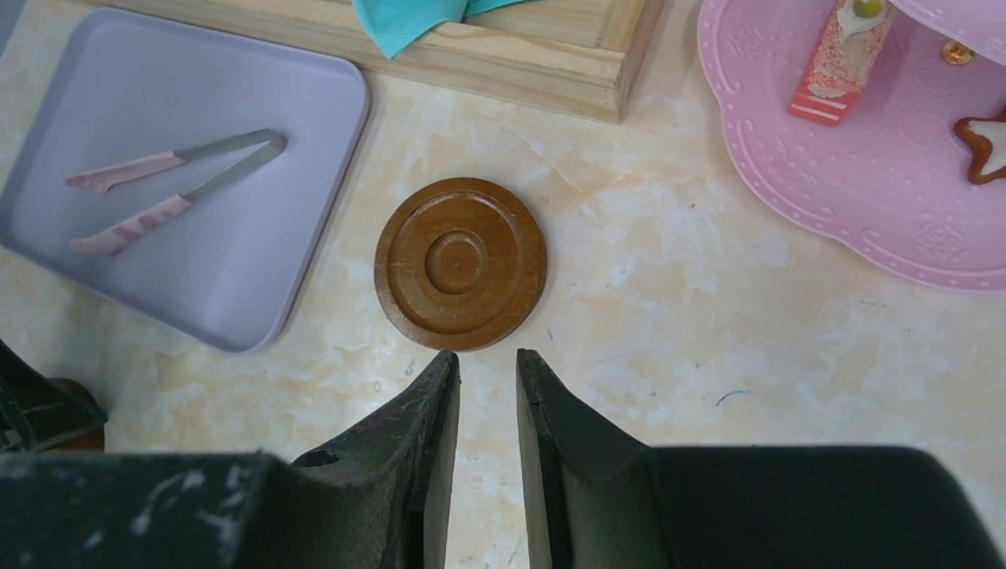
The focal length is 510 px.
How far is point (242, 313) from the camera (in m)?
0.360
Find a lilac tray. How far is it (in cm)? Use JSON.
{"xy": [165, 85], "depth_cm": 41.4}
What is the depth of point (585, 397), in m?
0.293
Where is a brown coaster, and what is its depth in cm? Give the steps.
Position in the image: (459, 263)
Edges: (460, 178), (460, 350)
Size in the image = 350 - 178 = 172 px
True size ≈ 10.7 cm
Depth = focal length * true size / size in the image = 510 * 10.7 / 172 = 31.7 cm
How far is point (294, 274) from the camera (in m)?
0.351
